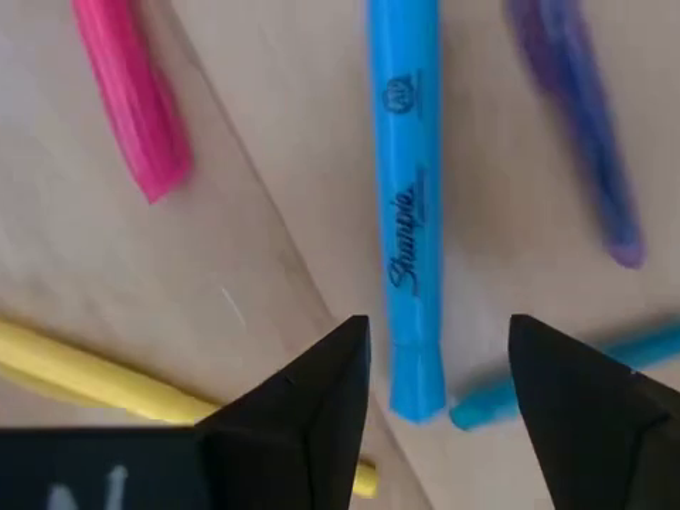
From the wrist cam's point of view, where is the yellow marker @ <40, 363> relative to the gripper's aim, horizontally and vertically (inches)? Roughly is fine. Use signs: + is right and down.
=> (-5, 1)
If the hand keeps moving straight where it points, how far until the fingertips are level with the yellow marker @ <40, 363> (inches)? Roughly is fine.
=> 1
